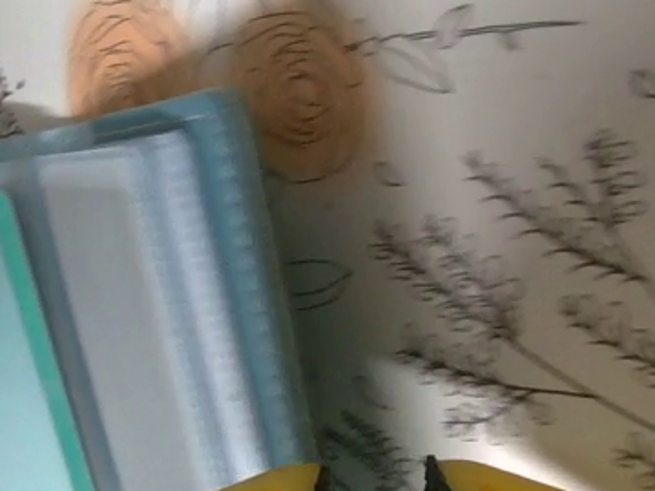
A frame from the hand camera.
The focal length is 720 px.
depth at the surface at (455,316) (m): 0.101
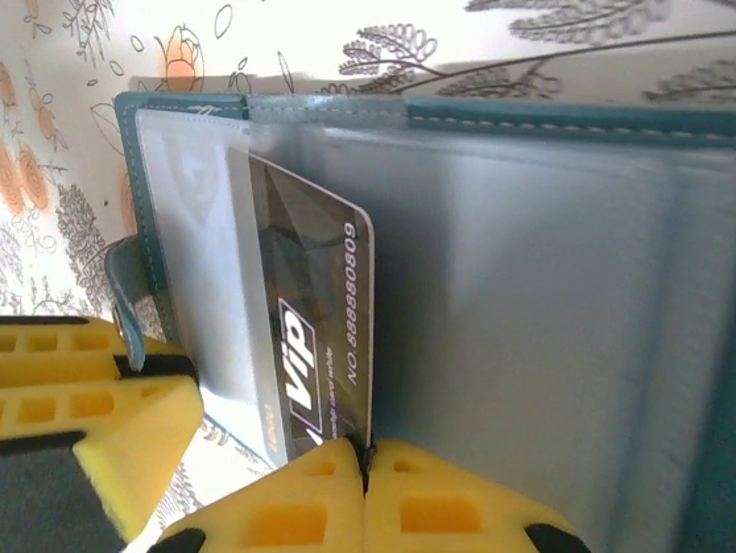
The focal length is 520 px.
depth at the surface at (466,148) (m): 0.072
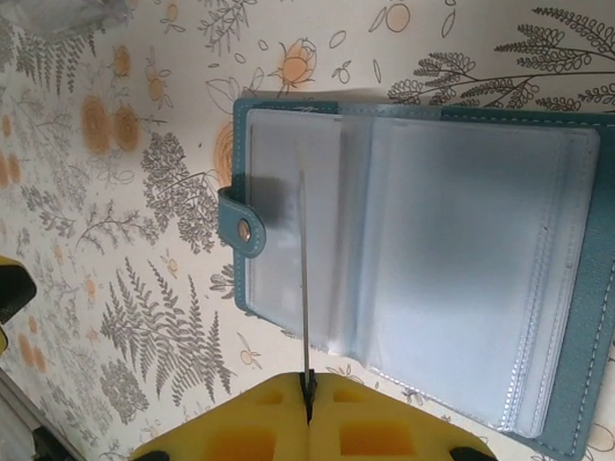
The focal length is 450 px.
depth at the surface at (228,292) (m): 0.242
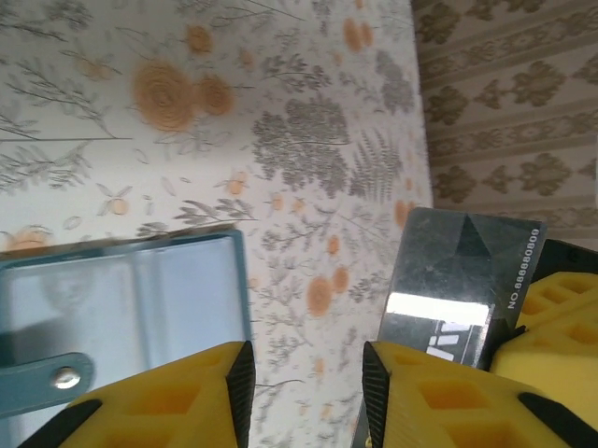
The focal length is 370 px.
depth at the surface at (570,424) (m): 0.055
